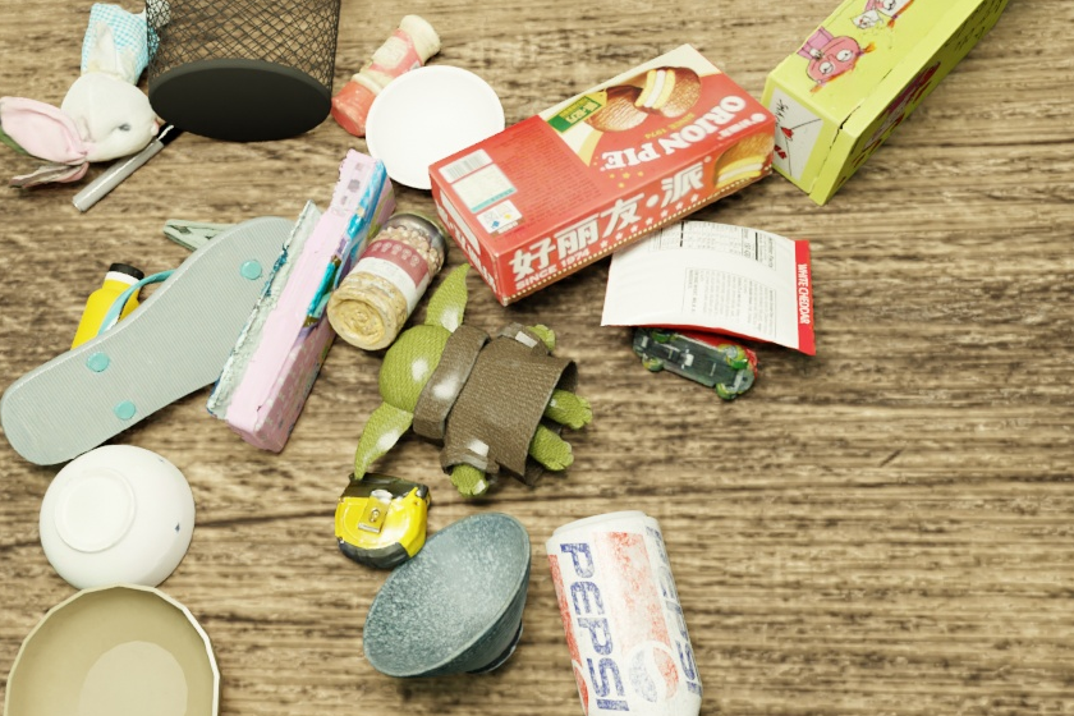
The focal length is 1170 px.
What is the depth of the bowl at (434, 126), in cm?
95.0
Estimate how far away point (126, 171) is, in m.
0.991
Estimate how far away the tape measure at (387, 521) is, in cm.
84.0
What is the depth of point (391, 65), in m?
0.956
